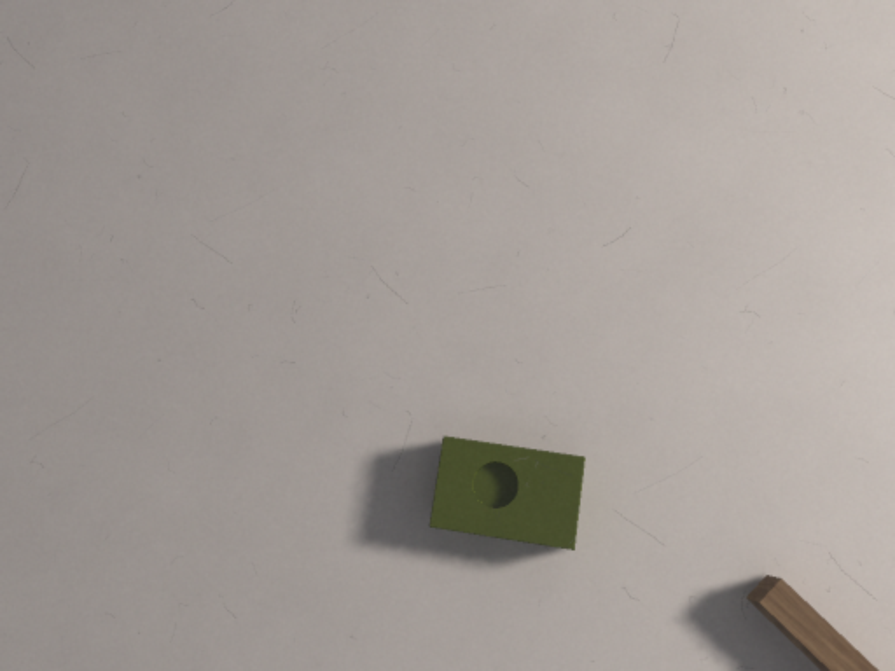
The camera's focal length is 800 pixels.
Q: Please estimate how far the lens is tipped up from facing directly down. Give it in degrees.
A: 13
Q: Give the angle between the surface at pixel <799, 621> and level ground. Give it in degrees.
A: 0
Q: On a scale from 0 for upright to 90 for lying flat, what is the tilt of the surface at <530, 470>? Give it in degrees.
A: 90
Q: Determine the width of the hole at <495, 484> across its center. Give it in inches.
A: 0.8
